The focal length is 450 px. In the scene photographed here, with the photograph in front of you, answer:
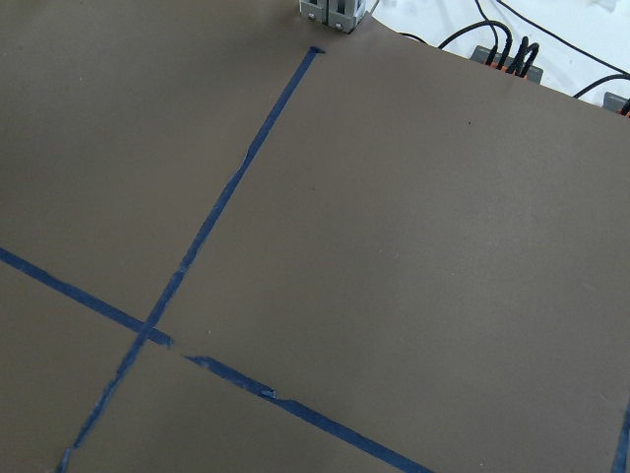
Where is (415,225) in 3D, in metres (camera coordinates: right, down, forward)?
(0.094, -0.009, 0.429)

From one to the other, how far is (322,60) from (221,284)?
0.872 ft

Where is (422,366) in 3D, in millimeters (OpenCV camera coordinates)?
(90, 111, 384)

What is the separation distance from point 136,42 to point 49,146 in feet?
0.491

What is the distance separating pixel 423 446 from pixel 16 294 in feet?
1.232

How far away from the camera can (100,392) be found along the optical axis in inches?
14.83

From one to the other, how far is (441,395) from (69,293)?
335 mm

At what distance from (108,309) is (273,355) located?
5.95 inches

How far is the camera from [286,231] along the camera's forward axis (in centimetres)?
42.8

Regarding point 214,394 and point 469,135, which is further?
point 469,135

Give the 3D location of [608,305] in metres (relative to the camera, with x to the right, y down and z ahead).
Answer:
(0.259, 0.063, 0.402)

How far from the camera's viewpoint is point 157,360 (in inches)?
15.21

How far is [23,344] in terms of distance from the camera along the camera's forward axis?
391 millimetres

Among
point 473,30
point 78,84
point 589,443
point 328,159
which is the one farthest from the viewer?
point 473,30

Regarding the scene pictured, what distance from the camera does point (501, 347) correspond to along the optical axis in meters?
0.390

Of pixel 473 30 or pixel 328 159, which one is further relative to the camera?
pixel 473 30

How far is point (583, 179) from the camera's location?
0.445 m

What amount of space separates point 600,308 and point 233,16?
0.482 meters

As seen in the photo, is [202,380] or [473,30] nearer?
[202,380]

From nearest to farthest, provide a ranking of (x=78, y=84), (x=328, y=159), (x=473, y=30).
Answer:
(x=328, y=159), (x=78, y=84), (x=473, y=30)

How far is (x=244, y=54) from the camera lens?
50.0 cm

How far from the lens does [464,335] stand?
39.3cm

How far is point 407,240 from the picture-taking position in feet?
1.390
